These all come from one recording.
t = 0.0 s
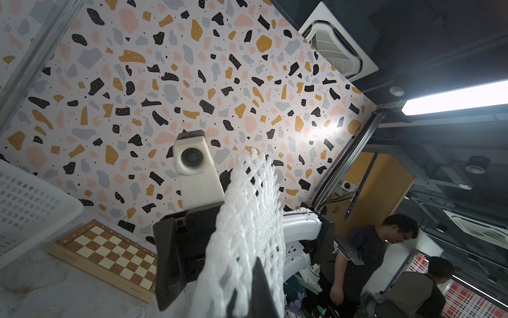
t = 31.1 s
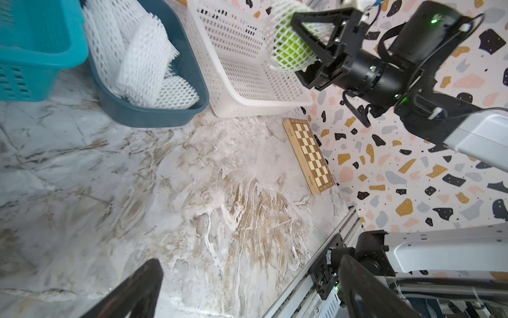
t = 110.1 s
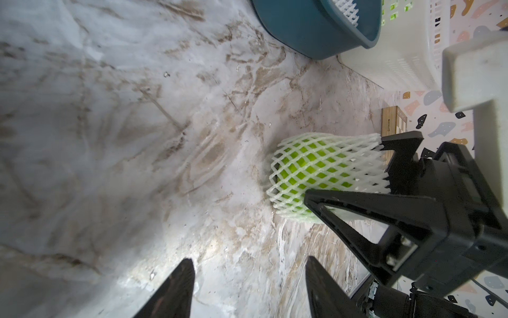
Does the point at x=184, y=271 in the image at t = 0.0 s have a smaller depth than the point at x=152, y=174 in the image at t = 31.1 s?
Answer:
Yes
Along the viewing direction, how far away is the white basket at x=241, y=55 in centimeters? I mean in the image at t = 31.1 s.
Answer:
55 cm
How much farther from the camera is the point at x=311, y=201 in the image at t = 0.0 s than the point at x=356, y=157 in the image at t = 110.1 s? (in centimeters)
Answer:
61 cm
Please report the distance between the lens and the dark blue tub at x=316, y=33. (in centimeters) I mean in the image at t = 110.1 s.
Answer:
16 cm
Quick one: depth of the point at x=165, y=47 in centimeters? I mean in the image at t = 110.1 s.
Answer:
12 cm
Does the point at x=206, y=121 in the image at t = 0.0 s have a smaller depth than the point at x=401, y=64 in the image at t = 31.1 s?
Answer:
No
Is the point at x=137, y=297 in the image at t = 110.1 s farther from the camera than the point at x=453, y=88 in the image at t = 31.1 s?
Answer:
No
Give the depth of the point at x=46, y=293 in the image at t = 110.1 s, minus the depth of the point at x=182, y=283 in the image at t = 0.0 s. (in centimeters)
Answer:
-8 cm
